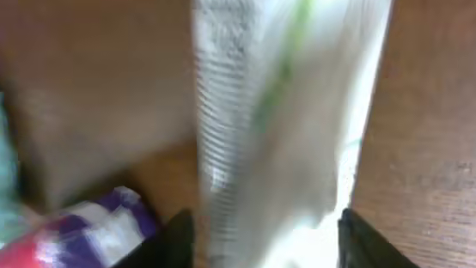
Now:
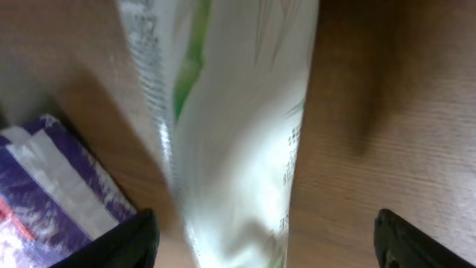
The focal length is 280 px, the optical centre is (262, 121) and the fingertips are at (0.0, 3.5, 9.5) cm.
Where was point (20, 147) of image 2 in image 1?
[99, 230]
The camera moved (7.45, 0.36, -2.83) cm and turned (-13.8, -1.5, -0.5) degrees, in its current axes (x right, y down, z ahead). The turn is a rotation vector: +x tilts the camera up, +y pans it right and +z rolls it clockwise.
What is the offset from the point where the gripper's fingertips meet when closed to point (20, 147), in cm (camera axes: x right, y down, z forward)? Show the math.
Same point in image 1: (99, 230)
Lens distortion: small
Corrected for the turn = (99, 230) rotated by (13.8, 1.5, 0.5) degrees = (117, 155)
Parallax in x = 117 − 20 = 97 px
Pixels from centre = 117 − 262 = -145 px
Depth = (focal length × move right − pixels from centre × move ahead) ÷ parallax = (280 × 7.45 − (-145) × (-2.83)) ÷ 97 = (2086 − 410.35) ÷ 97 = 1675.65 ÷ 97 = 17.3 cm
Right of the camera ≈ -15.2 cm
Down from the camera ≈ 1.6 cm
From the fingertips = (right, down, depth) − fingertips = (-15.2, 1.6, 17.3) − (0.0, 3.5, 9.5) = (-15.2, -1.9, 7.8) cm
Between the fingers? no
